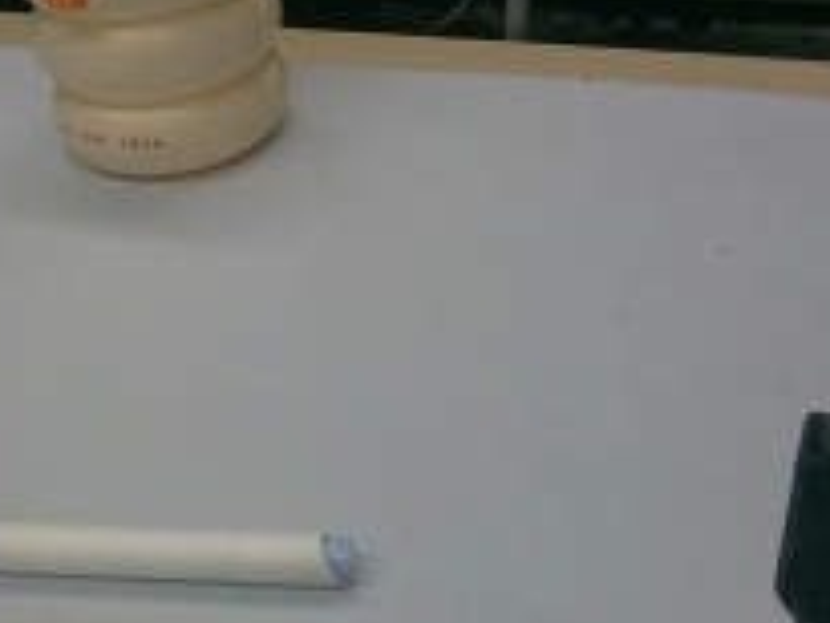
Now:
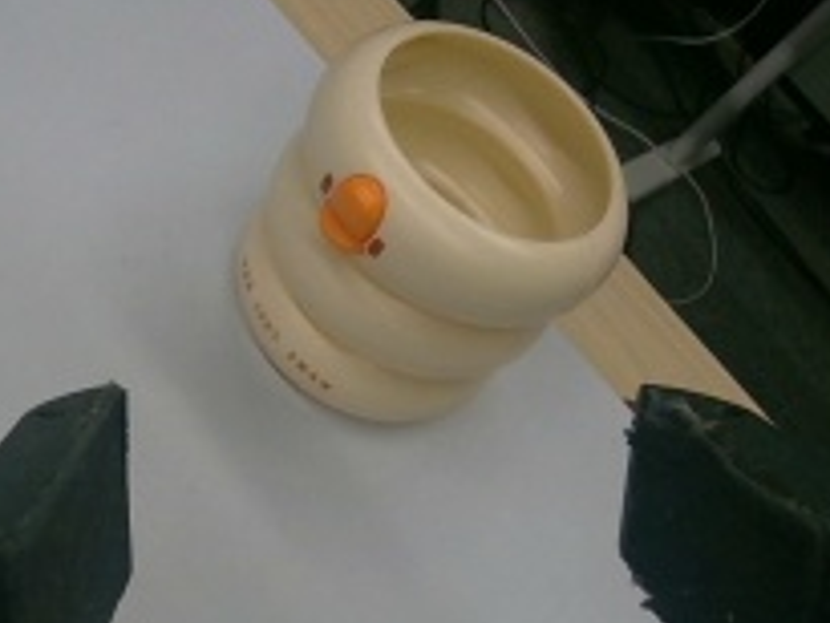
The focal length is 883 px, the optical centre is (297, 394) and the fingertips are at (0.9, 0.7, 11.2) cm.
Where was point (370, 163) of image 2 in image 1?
out of view
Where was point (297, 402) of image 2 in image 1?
[159, 187]
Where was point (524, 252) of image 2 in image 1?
out of view
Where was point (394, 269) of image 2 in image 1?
out of view
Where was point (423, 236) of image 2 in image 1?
out of view
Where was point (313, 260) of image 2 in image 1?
[76, 48]
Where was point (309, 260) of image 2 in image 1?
[74, 51]
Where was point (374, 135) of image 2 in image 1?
out of view
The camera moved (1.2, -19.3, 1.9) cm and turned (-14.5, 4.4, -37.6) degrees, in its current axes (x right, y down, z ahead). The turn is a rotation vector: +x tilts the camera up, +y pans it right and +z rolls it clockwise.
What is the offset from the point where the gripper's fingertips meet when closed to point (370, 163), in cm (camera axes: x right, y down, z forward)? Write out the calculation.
In image 1: out of view, so can't triangulate
Estimated depth ≈ 23.3 cm
Right of the camera = (x − centre x) × depth / focal length = (370 − 297) × 23.3 / 883 = 1.9 cm
Down from the camera = (y − centre y) × depth / focal length = (163 − 394) × 23.3 / 883 = -6.1 cm
Offset = (right, down, depth) − fingertips = (1.9, -6.1, 23.3) − (0.9, 0.7, 11.2) = (1.0, -6.8, 12.1) cm
Between the fingers? no
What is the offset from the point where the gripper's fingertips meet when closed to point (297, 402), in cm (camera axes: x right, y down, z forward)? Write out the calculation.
In image 1: (159, 187)
Lens distortion: small
Without the rotation = (159, 187) rotated by (14.5, -4.4, 37.6) degrees = (326, -128)
Disparity in y = -128 − 402 = -530 px
Pixels from centre = -128 − 394 = -522 px
Depth = (focal length × move down − pixels from centre × move ahead) / disparity = (883 × (-19.3) − (-522) × 1.9) / (-530) = (-17041.9 − (-991.8)) / (-530) = -16050.1 / (-530) = 30.3 cm
Right of the camera = (x − centre x) × depth / focal length = (297 − 297) × 30.3 / 883 = 0.0 cm
Down from the camera = (y − centre y) × depth / focal length = (402 − 394) × 30.3 / 883 = 0.3 cm
Offset = (right, down, depth) − fingertips = (0.0, 0.3, 30.3) − (0.9, 0.7, 11.2) = (-0.9, -0.4, 19.1) cm
Between the fingers? no
